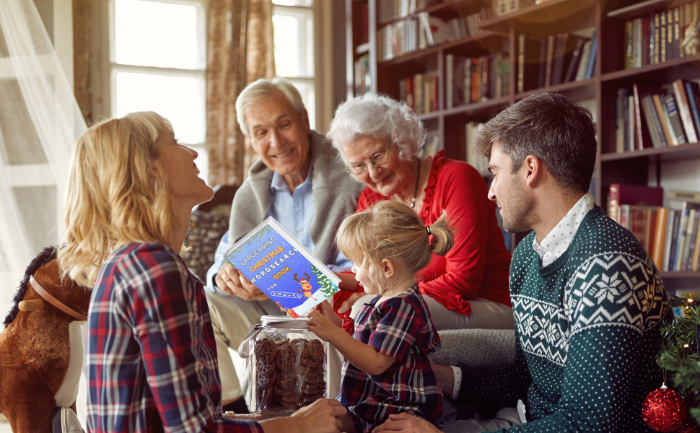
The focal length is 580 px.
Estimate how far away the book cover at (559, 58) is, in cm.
284.2
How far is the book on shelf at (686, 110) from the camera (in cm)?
241.6
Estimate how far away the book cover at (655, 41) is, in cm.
249.4
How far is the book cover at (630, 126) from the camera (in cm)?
256.8
